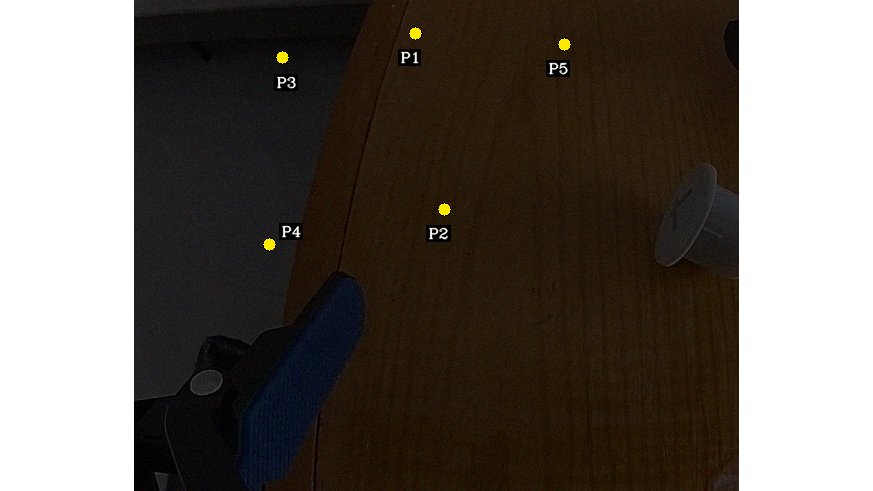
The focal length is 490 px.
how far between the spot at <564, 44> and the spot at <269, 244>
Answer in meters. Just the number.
0.872
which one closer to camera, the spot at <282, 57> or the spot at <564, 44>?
spot at <564, 44>
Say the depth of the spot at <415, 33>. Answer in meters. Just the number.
0.183
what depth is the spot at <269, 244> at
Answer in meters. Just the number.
0.948
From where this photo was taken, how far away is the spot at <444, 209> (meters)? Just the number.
0.155
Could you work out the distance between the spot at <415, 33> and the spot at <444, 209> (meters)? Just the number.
0.078
